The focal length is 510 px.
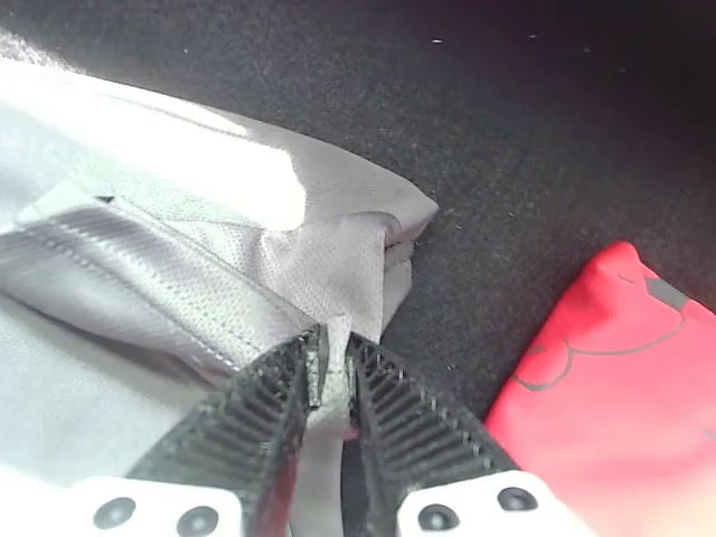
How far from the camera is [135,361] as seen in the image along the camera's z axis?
0.524ft

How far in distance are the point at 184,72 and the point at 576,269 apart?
167 millimetres

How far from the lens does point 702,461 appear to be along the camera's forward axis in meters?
0.173

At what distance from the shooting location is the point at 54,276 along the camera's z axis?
0.147m

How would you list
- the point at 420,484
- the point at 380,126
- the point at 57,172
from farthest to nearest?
the point at 380,126, the point at 57,172, the point at 420,484

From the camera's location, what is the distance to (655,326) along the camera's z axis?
174 millimetres

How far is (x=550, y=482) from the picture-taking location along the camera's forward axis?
17.9 cm

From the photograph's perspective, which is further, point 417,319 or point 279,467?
point 417,319

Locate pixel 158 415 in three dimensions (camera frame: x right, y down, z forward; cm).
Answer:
(-6.1, 4.9, 16.1)

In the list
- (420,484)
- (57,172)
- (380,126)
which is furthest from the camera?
(380,126)

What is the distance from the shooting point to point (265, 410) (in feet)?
0.310

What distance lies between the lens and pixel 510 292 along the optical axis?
0.661 ft

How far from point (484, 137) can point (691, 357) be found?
0.106 m

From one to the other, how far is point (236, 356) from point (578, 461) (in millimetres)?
125

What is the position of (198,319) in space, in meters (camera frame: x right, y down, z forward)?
(-0.043, 0.016, 0.142)

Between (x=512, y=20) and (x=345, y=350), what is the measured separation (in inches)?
5.92

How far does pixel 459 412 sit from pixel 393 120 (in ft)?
0.425

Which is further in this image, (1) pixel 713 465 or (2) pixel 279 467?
(1) pixel 713 465

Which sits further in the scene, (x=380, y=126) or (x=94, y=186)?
(x=380, y=126)

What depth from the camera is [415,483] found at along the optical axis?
77mm

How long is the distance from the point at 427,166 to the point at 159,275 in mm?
106

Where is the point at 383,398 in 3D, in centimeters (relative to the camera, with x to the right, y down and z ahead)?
(0.6, 2.7, 9.8)

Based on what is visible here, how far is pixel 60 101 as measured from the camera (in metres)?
0.160
